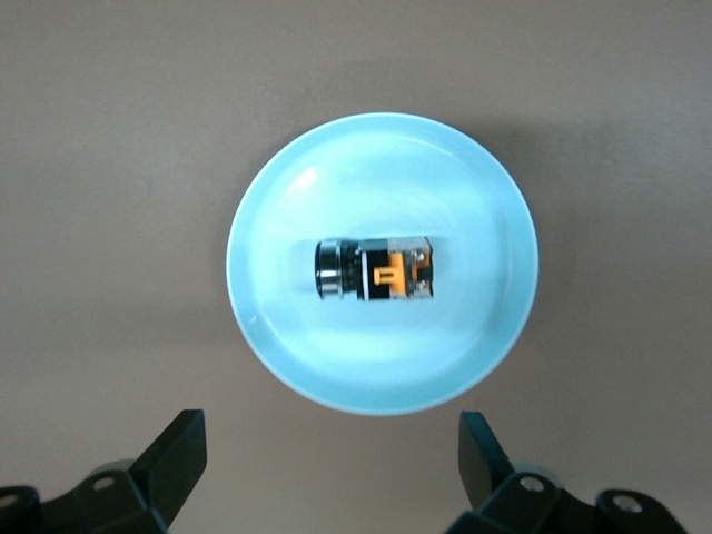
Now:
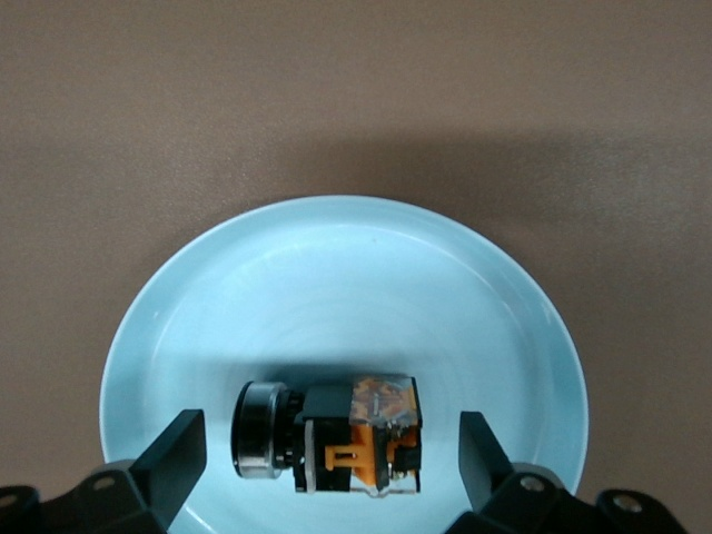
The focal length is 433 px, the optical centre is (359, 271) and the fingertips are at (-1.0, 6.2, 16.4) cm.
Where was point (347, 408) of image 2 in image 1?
[385, 246]
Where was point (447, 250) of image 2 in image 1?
[444, 149]
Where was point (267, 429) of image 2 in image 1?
[337, 264]
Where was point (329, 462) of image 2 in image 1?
[377, 279]
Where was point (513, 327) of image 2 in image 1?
[488, 199]
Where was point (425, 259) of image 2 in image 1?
[430, 157]
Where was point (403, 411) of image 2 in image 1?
[420, 246]
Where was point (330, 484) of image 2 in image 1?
[377, 294]
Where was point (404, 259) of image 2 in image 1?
[416, 157]
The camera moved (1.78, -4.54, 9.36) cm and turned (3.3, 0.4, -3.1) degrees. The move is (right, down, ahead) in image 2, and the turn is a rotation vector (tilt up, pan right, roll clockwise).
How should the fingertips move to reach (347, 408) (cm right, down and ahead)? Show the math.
Match in image 1: (385, 246)
Lens distortion: small
With the camera's turn undone = (385, 246) rotated by (-3.3, -0.4, 3.1) degrees = (383, 272)
Disparity in y = 272 - 408 = -136 px
Pixels from centre = 272 - 271 = 1 px
Depth = (focal length * move down - pixels from centre * move ahead) / disparity = (433 * (-4.54) - 1 * 9.36) / (-136) = (-1965.82 - 9.36) / (-136) = -1975.18 / (-136) = 14.5 cm
Right of the camera = (x - centre x) * depth / focal length = (347 - 359) * 14.5 / 433 = -0.4 cm
Down from the camera = (y - centre y) * depth / focal length = (408 - 271) * 14.5 / 433 = 4.6 cm
From the fingertips = (right, down, depth) - fingertips = (-0.4, 4.6, 14.5) - (-1.0, 6.2, 16.4) = (0.6, -1.6, -1.9) cm
Is that point where the fingertips would close? maybe
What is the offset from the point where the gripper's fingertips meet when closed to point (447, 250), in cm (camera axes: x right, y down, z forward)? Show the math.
Match in image 1: (444, 149)
Lens distortion: small
With the camera's turn undone = (444, 149) rotated by (-3.3, -0.4, 3.1) degrees = (445, 180)
Disparity in y = 180 - 250 = -70 px
Pixels from centre = 180 - 271 = -91 px
Depth = (focal length * move down - pixels from centre * move ahead) / disparity = (433 * (-4.54) - (-91) * 9.36) / (-70) = (-1965.82 - (-851.76)) / (-70) = -1114.06 / (-70) = 15.9 cm
Right of the camera = (x - centre x) * depth / focal length = (447 - 359) * 15.9 / 433 = 3.2 cm
Down from the camera = (y - centre y) * depth / focal length = (250 - 271) * 15.9 / 433 = -0.8 cm
From the fingertips = (right, down, depth) - fingertips = (3.2, -0.8, 15.9) - (-1.0, 6.2, 16.4) = (4.2, -7.0, -0.5) cm
Is that point where the fingertips would close? no
